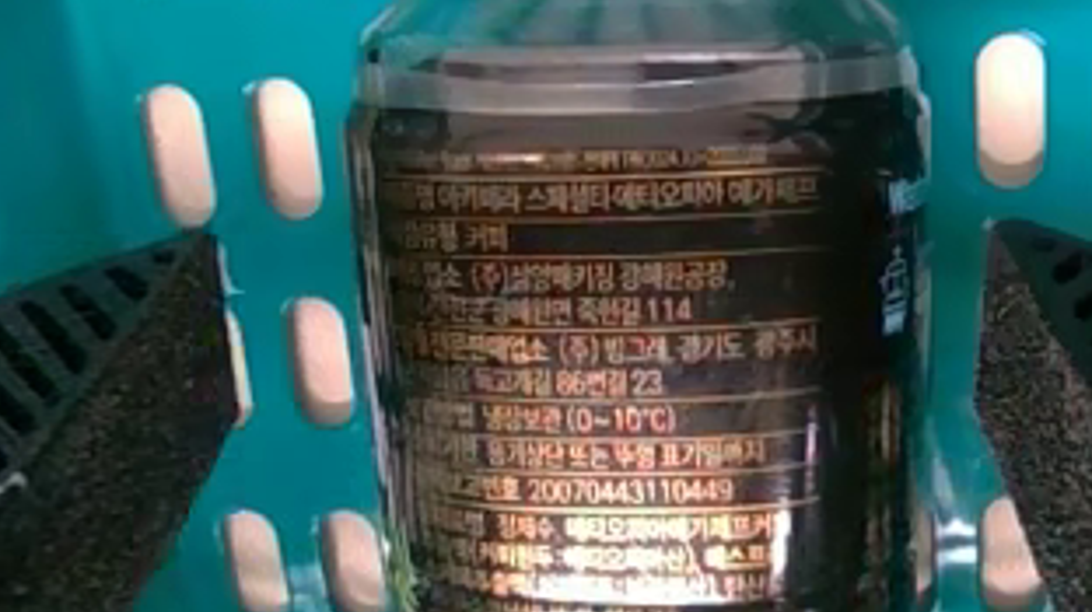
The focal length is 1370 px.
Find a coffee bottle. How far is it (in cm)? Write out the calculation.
Location: (642, 505)
Opposite edges: (365, 326), (925, 326)
Span in pixels = 925 - 365 = 560 px
Actual span ≈ 6.3 cm
Distance from the camera = focal length · actual span / span in pixels = 1370 · 6.3 / 560 = 15.4 cm
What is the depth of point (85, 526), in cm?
10.7
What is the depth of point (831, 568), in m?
0.152
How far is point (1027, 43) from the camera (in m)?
0.200
